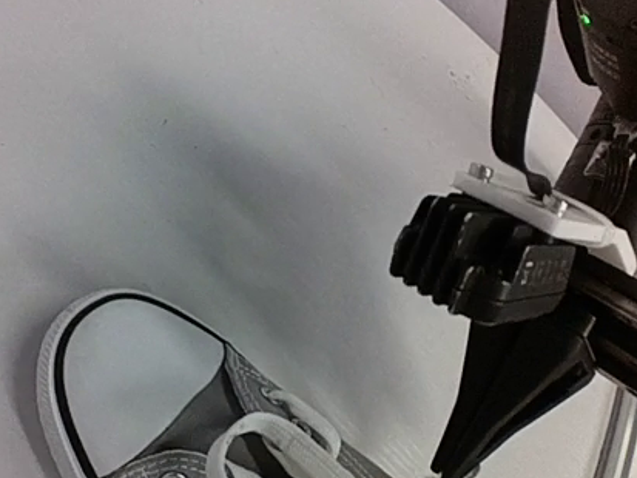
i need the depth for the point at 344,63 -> 17 inches.
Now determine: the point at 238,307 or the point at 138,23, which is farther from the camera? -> The point at 138,23.
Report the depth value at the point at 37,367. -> 7 inches.
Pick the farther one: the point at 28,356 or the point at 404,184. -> The point at 404,184.
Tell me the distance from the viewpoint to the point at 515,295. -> 5 inches.
